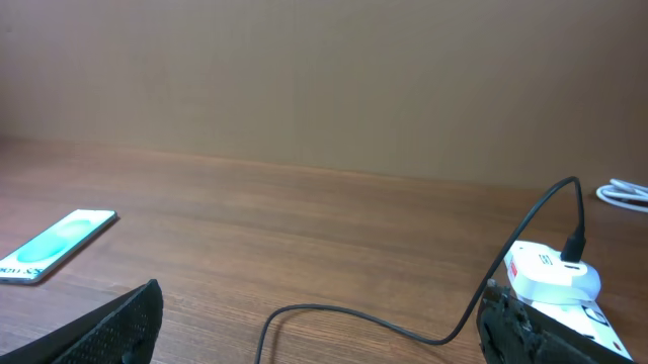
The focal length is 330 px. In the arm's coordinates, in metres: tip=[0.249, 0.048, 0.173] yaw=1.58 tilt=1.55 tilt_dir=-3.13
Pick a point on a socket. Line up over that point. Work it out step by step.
Socket: pixel (552, 278)
Going straight down, the gripper lands: below the image
Error right in the image ≈ 0.209 m
Error up in the image ≈ 0.157 m
Image right, in the arm's axes = (cos(yaw), sin(yaw)) = (cos(1.58), sin(1.58)) = (-0.009, 1.000)
Image up, in the arm's axes = (-sin(yaw), cos(yaw)) = (-1.000, -0.009)
Move = error right * image right + error up * image up = 0.209 * (-0.009, 1.000) + 0.157 * (-1.000, -0.009) = (-0.159, 0.208) m
Goal = tip + move = (0.249, 0.048) + (-0.159, 0.208) = (0.090, 0.256) m
Distance to move = sqrt((-0.159)^2 + 0.208^2) = 0.262 m
Already lined up (within 0.02 m)? 0.262 >= 0.02, so no
